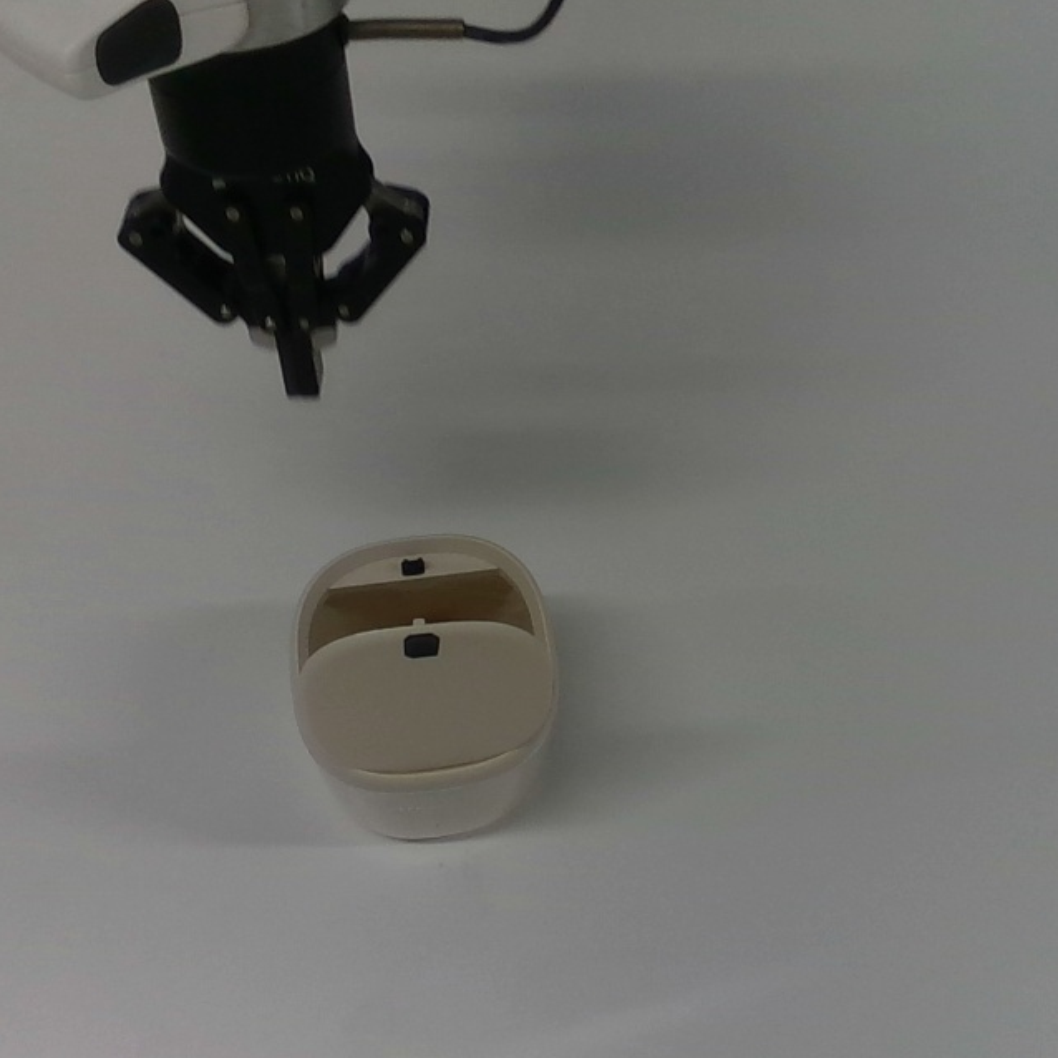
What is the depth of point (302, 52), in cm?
53.2
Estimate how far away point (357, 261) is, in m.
0.632
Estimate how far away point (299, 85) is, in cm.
53.4
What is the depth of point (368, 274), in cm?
61.3
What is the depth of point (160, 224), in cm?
60.5
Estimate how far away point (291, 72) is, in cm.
52.9
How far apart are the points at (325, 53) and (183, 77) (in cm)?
5.2
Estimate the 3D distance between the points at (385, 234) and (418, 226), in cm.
1.6
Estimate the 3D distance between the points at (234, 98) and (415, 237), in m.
0.098
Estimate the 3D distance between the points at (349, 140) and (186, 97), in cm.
6.6
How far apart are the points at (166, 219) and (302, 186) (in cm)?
6.2
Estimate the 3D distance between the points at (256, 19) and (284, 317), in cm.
16.1
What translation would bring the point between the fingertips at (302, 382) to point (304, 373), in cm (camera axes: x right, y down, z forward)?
0.4, -0.2, -1.7
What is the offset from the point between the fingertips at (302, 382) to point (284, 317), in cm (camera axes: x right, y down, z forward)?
-0.3, -2.5, -3.0
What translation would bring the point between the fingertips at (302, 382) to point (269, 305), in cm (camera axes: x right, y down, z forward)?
-0.7, -2.8, -4.5
